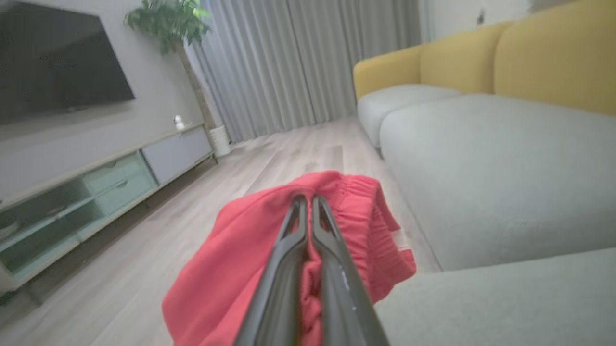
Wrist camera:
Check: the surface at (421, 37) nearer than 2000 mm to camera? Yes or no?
No
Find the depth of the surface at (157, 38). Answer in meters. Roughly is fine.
About 2.52 m.
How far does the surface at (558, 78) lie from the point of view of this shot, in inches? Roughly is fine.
Roughly 32 in.
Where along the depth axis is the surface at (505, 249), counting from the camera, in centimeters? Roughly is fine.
Looks like 39 cm.
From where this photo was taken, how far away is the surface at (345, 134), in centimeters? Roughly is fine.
Looks like 253 cm.
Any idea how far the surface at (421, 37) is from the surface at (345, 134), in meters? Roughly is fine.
It's about 1.77 m.
